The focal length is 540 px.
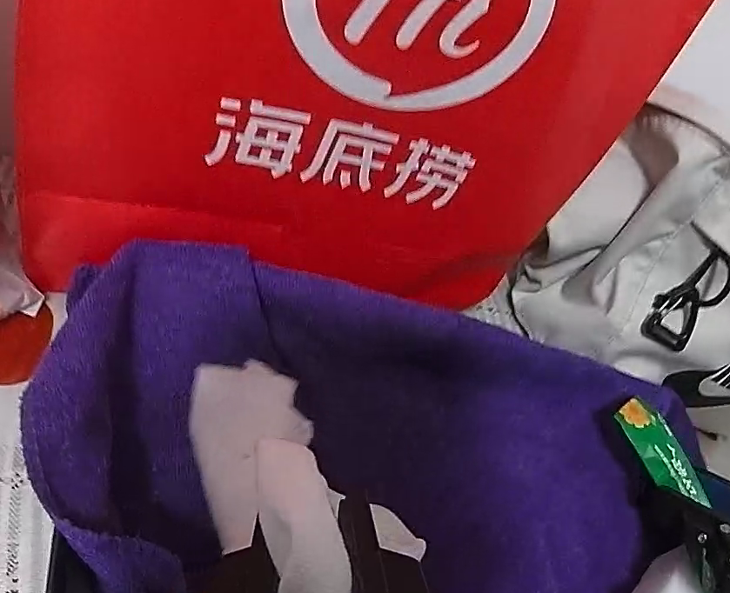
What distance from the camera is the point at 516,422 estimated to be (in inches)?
10.16

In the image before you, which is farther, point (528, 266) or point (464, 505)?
point (528, 266)

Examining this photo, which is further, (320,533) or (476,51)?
(476,51)

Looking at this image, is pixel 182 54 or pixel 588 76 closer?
pixel 182 54

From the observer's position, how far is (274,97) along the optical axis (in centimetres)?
15.9

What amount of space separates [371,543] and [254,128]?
0.13 meters

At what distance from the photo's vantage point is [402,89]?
6.51 inches

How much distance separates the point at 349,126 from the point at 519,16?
6.9 cm

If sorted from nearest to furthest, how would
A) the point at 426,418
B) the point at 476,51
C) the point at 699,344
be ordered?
the point at 476,51, the point at 426,418, the point at 699,344

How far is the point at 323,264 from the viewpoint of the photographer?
8.74 inches

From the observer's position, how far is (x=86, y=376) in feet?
0.47

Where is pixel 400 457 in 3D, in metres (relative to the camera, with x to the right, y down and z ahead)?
(0.016, 0.067, 0.217)

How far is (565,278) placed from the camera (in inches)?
11.63

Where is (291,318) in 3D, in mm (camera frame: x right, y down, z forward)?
(-29, 9, 210)

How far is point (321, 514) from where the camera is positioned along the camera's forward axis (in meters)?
0.09

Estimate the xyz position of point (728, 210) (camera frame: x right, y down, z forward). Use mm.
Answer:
(193, -53, 235)

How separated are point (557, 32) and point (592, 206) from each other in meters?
0.12

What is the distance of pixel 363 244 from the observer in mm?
218

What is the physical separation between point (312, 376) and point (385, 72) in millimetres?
123

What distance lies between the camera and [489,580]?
19.6 cm

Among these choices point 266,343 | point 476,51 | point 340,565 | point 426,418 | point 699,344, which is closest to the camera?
point 340,565

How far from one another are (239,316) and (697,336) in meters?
0.25

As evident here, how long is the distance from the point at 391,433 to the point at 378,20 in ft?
0.53
